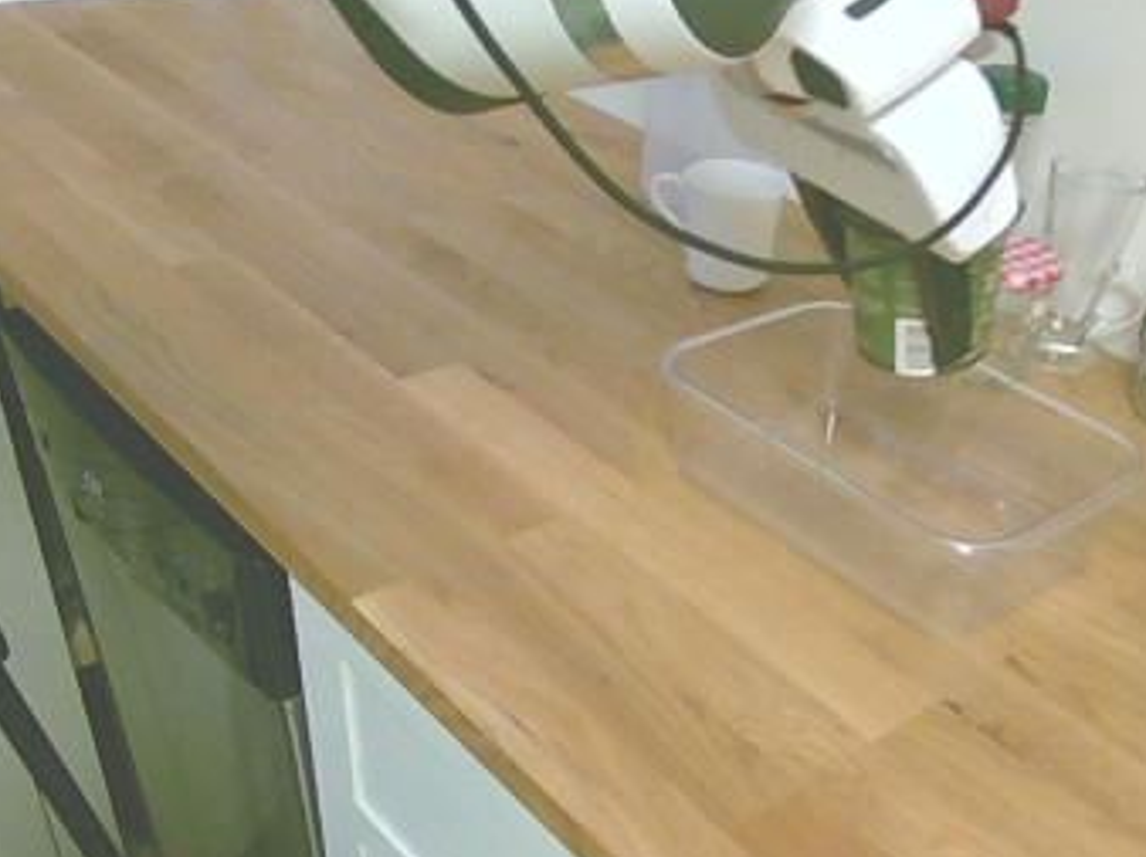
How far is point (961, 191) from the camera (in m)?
0.55
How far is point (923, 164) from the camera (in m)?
0.54
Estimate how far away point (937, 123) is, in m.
0.53
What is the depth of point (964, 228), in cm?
55.8
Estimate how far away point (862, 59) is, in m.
0.52
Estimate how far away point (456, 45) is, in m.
0.48
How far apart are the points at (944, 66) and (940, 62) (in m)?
0.003
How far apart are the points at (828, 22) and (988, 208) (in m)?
0.10
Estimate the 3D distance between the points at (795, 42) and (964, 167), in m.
0.09
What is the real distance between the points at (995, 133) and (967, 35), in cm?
4.0
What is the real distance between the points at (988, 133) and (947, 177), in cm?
2.4
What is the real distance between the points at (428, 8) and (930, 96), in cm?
19.7
